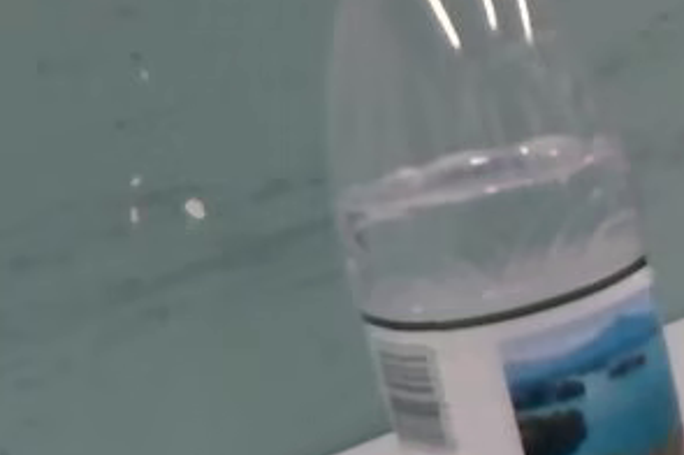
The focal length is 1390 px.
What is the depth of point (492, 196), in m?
0.278
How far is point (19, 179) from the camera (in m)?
0.549
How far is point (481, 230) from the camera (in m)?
0.280
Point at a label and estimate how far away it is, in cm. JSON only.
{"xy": [534, 416], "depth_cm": 28.7}
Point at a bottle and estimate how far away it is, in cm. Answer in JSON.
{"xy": [488, 214], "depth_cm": 27.9}
